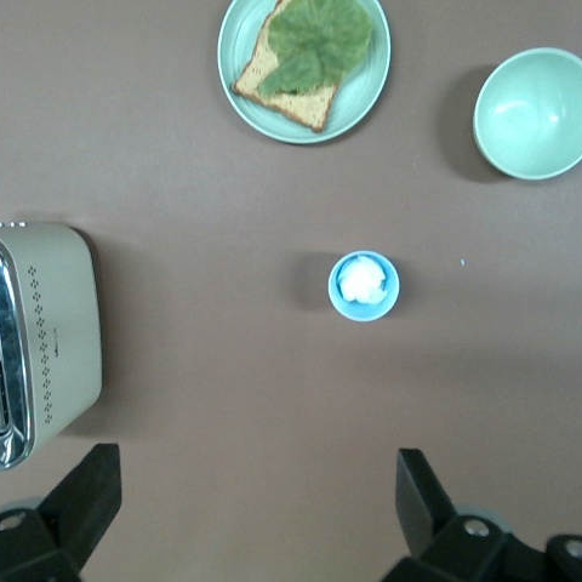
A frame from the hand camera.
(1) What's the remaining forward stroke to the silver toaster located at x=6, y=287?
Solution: around 28.8cm
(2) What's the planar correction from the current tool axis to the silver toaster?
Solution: 26.1cm to the left, 4.5cm up
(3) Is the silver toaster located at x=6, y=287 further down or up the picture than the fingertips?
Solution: up
